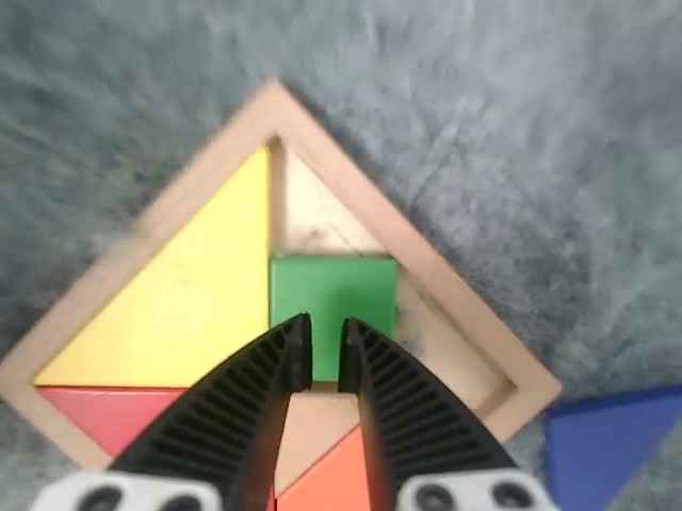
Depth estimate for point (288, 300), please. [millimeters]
About 135 millimetres.

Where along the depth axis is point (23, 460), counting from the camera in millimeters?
About 153 millimetres.

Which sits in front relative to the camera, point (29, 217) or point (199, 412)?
Point (199, 412).

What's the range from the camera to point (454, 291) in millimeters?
About 138 millimetres.

